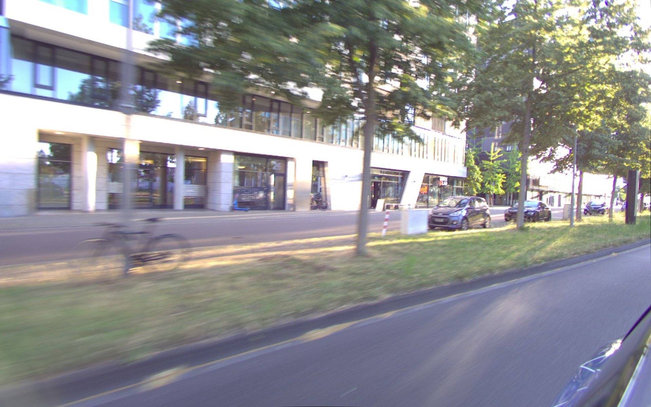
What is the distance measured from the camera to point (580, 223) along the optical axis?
17174 mm

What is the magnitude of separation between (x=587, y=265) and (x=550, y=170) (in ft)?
39.8

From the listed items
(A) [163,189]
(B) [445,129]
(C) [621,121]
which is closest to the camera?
(C) [621,121]

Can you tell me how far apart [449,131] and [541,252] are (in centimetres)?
2957

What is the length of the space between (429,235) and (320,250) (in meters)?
5.42

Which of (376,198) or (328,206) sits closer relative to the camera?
(328,206)

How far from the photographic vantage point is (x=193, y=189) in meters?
19.9

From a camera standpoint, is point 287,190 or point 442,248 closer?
point 442,248

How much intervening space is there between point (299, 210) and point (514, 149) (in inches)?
1672

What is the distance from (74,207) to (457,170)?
33.7m

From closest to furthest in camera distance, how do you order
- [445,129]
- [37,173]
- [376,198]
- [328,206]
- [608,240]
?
1. [608,240]
2. [37,173]
3. [328,206]
4. [376,198]
5. [445,129]

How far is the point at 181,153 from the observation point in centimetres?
1827

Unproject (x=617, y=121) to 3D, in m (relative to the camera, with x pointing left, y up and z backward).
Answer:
(-11.10, 2.79, -12.58)

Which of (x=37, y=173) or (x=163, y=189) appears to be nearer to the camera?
(x=37, y=173)

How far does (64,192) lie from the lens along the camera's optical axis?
16.2 metres

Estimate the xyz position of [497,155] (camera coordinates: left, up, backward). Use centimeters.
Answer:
(-2337, 566, -4468)

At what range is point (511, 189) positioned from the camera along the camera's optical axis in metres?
51.2

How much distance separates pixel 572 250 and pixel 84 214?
17.6 m

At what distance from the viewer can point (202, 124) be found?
60.3 feet

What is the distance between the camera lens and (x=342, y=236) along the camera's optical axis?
11.2m

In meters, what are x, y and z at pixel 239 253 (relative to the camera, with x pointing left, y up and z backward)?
(1.79, -1.15, -7.38)

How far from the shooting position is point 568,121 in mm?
17852

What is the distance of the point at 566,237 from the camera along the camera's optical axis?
1139 centimetres
